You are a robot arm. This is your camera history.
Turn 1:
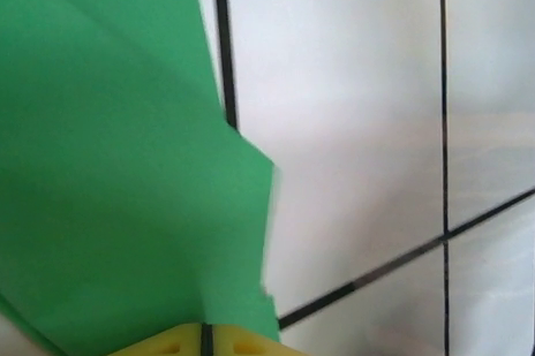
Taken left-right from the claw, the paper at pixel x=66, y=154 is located 2.4cm to the left.
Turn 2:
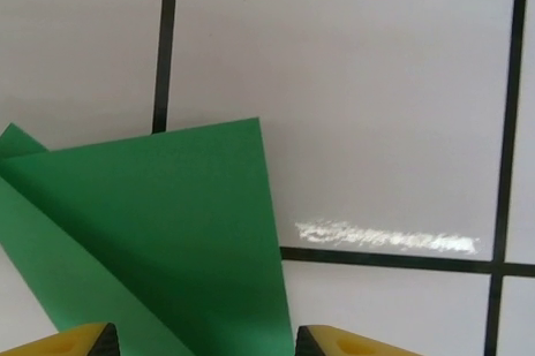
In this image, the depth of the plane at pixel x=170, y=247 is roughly 11.5cm.
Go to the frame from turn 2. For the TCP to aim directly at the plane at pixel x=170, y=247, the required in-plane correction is 0.9cm to the left and 0.6cm up.
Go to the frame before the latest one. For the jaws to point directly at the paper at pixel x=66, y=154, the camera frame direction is up.
